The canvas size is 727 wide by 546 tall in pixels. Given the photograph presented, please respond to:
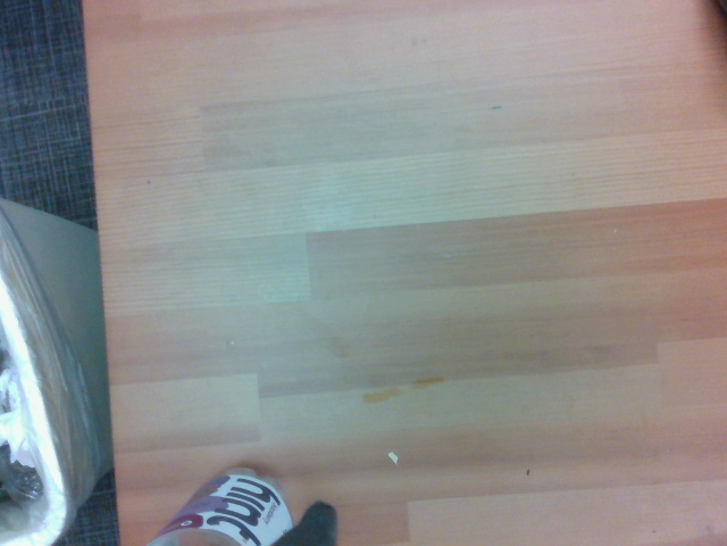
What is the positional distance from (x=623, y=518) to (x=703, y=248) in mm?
175

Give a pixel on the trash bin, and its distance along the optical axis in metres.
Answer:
(51, 375), 0.535 metres

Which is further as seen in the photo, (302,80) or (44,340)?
(44,340)

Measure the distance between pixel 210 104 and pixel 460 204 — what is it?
0.173 m

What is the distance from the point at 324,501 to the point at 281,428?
53 millimetres

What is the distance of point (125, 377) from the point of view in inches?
17.30

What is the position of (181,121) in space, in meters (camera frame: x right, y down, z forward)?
(-0.118, -0.093, 0.445)

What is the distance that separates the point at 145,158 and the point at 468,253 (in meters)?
0.215

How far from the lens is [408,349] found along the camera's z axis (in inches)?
17.21

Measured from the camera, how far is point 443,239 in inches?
17.30

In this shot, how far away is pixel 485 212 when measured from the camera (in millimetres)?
440

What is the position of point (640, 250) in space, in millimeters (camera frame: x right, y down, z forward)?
(173, -10, 437)

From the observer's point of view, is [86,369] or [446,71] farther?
[86,369]

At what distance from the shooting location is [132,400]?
43.9cm

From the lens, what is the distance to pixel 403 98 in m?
0.443

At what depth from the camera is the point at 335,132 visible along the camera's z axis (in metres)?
0.443

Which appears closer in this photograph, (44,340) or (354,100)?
(354,100)

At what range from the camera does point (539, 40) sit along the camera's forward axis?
1.454ft
